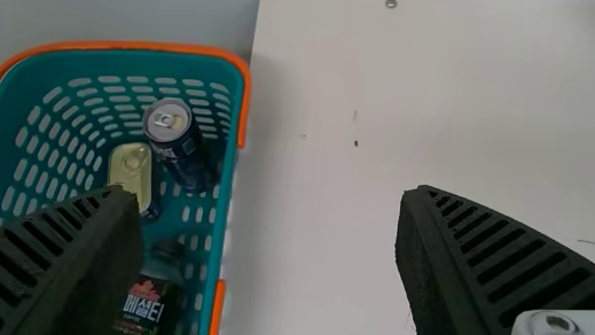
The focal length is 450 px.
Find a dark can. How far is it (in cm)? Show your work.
Pixel: (172, 131)
Opposite edges: (160, 156), (201, 136)
Apparent span = √((201 - 160)² + (156 - 136)²) = 46 px
Real span ≈ 5.1 cm
Distance from the camera = focal length · real span / apparent span = 450 · 5.1 / 46 = 49.9 cm
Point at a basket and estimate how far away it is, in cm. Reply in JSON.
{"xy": [47, 124], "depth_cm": 51.8}
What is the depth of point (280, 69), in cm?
53.3
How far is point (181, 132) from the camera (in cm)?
48.2
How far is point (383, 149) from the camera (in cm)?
48.6
